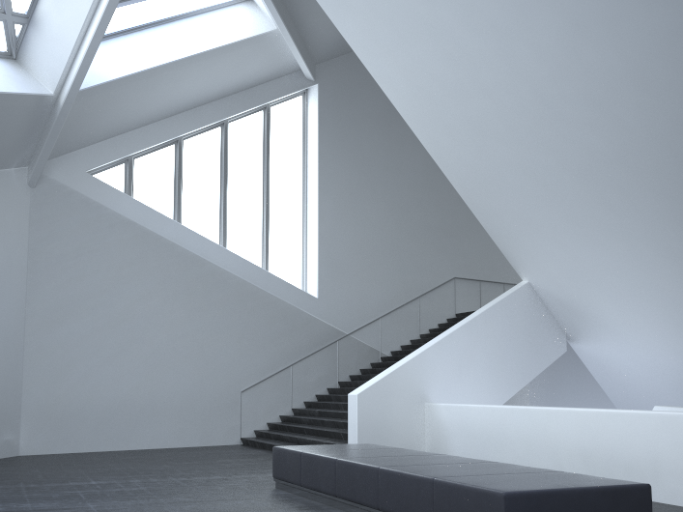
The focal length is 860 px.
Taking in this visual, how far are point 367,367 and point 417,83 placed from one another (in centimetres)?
1045

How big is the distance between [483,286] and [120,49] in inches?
531

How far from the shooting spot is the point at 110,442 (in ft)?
60.9

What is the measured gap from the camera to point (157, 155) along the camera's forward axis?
20.8m

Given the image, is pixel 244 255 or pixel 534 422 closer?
pixel 534 422

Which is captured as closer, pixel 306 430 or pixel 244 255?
pixel 306 430

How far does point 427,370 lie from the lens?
15995 mm

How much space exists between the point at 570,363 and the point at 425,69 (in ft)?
46.6

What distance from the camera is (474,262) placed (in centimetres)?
2657

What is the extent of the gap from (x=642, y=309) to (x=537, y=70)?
19.7ft

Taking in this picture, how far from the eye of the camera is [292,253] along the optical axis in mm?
22993

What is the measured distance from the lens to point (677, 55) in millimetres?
9446

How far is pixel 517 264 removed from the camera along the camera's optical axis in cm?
1858

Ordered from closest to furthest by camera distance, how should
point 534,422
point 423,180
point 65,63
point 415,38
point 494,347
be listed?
1. point 534,422
2. point 415,38
3. point 65,63
4. point 494,347
5. point 423,180

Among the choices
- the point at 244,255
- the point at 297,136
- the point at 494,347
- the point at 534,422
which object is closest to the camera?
the point at 534,422

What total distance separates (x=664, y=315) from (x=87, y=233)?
12.0 metres

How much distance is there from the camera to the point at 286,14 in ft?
65.4

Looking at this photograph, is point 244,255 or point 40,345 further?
point 244,255

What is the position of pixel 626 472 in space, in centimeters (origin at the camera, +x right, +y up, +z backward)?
(361, -275, -1075)

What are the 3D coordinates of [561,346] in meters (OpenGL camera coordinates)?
(5.11, -2.10, -19.77)

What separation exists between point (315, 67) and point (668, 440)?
1588cm

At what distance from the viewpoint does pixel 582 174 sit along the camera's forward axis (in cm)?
1320

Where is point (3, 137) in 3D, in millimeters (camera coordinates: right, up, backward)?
(-6349, 2218, -16223)
